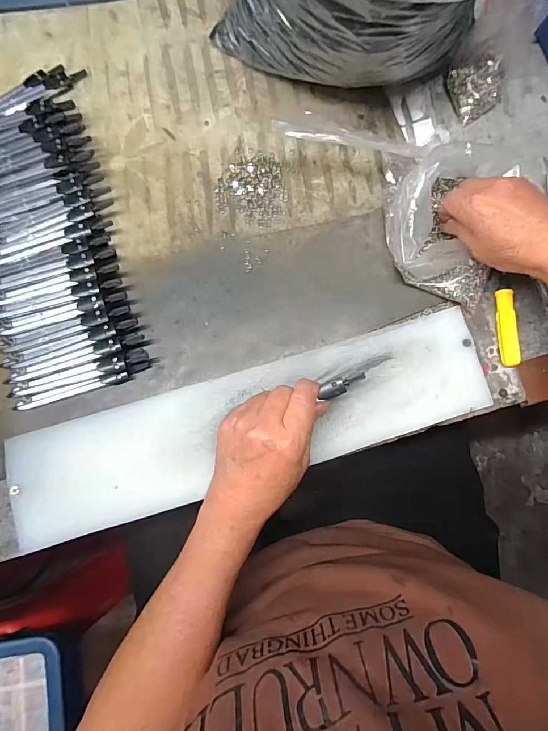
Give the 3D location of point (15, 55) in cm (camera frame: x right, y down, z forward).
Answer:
(-24.7, -29.9, 43.8)

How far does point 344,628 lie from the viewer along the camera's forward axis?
26.0 centimetres

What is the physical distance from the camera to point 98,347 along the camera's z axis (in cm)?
36.7

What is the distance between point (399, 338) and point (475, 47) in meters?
0.283

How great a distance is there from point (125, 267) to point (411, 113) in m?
0.316

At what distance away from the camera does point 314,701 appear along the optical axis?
0.218 metres

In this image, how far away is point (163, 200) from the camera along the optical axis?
1.349 ft

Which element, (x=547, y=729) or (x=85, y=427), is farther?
(x=85, y=427)

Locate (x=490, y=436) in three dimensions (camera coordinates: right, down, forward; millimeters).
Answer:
(516, 169, 951)

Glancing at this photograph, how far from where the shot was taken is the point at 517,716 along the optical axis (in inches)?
7.11

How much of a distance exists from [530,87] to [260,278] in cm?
34.3

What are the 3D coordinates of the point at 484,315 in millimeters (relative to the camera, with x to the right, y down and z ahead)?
(194, -46, 371)

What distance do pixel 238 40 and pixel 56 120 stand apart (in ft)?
0.599

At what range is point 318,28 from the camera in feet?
1.058

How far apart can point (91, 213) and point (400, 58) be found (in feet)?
0.951

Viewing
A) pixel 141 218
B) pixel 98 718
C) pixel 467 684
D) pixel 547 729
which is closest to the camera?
pixel 547 729

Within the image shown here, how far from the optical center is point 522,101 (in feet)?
1.355

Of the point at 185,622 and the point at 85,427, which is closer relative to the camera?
the point at 185,622

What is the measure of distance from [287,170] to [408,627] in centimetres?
38.8

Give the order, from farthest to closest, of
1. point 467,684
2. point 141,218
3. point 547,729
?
point 141,218, point 467,684, point 547,729

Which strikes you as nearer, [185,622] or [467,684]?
[467,684]

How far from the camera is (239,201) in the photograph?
40.5 centimetres

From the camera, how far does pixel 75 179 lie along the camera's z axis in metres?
0.396
